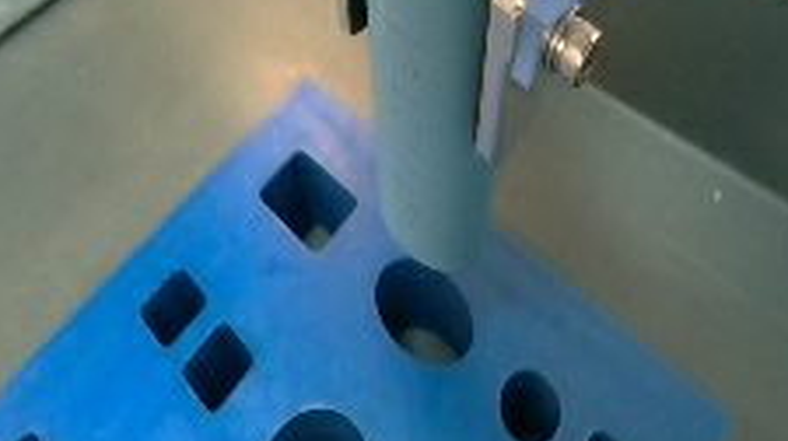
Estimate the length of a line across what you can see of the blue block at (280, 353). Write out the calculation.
True size ≈ 24.9 cm
Edge pixels: (40, 353), (646, 353)
Size in the image = 646 − 40 = 606 px
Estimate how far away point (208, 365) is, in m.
0.23
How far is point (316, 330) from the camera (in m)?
0.23
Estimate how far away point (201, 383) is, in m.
0.23
